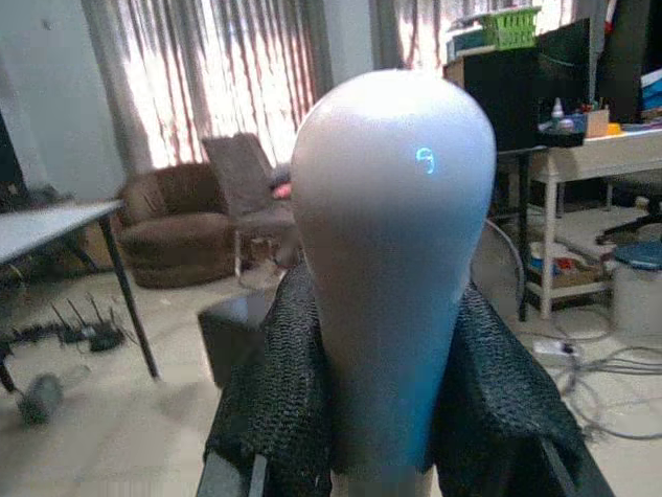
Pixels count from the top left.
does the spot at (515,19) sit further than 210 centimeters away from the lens nope
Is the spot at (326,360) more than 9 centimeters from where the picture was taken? nope
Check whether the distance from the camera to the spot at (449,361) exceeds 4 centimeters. yep
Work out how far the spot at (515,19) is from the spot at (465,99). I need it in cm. Just about 142.0 centimeters.
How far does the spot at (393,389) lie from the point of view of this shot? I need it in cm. The depth is 6.1 centimeters.
